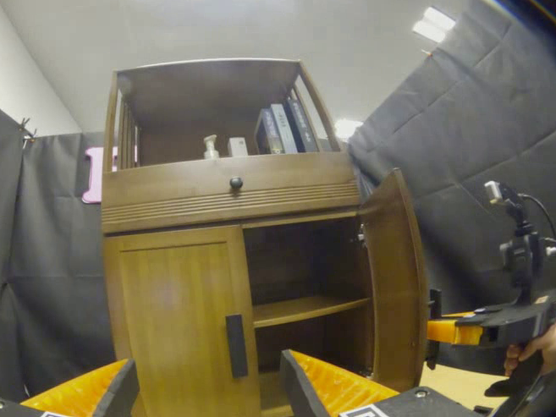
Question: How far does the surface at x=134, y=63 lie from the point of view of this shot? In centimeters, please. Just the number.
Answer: 204.9

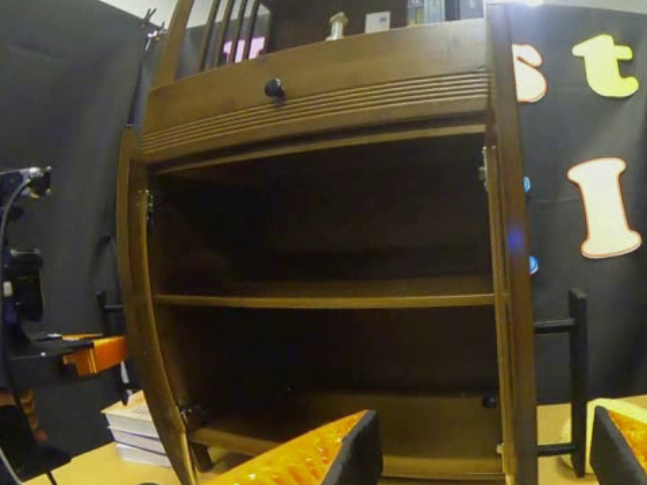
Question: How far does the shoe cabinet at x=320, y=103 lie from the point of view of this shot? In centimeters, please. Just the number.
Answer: 54.9

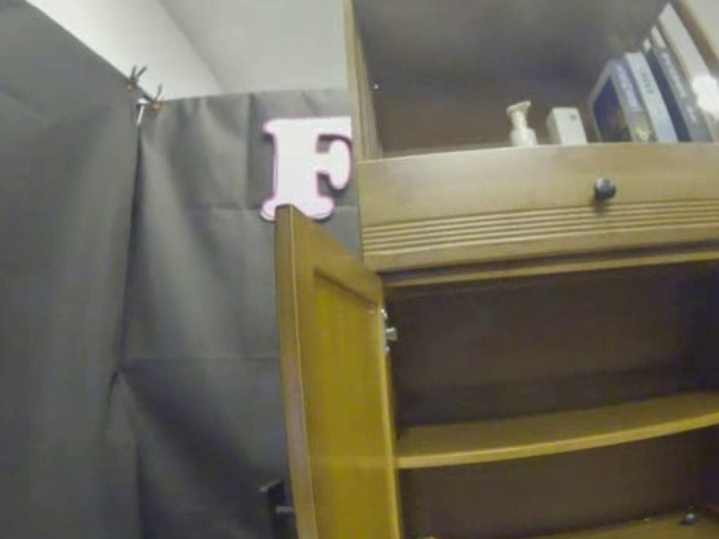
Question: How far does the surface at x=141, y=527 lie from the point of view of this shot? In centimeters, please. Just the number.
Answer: 89.8

